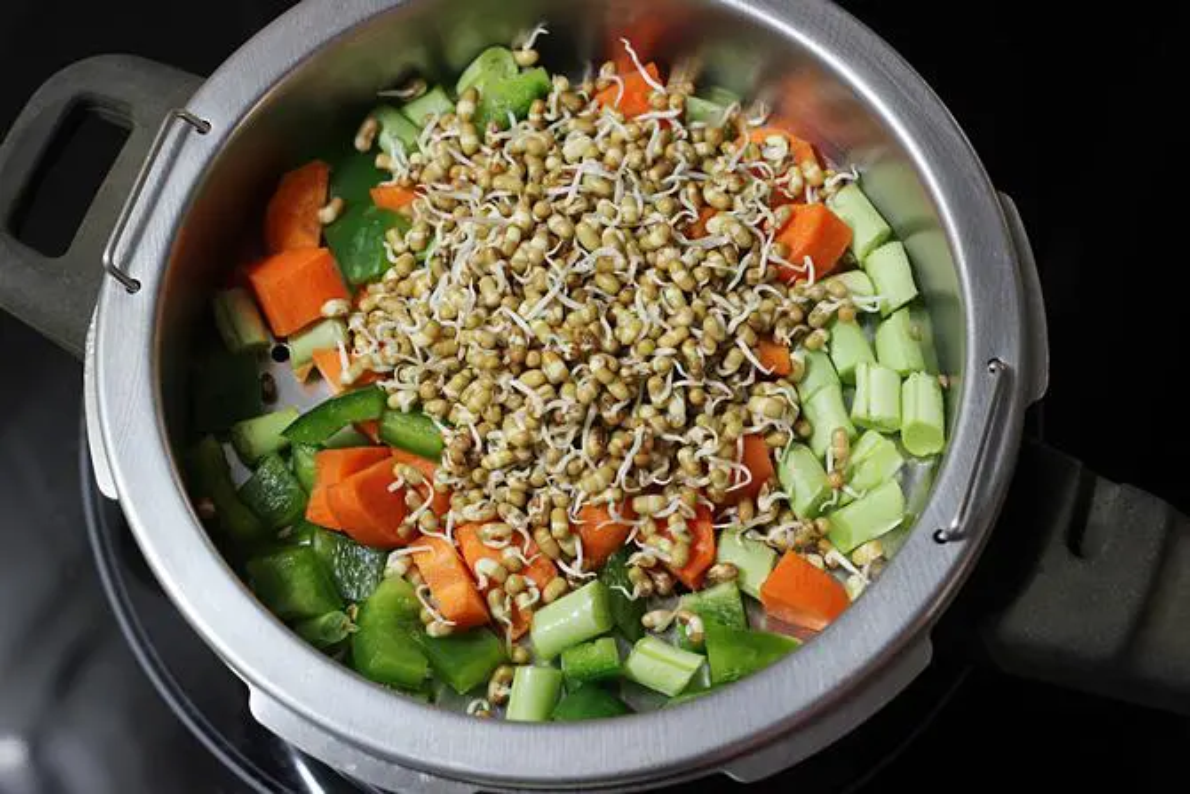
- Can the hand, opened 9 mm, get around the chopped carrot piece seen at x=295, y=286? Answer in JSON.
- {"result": false}
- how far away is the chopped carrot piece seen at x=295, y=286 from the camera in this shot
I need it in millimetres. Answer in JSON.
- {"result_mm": 531}
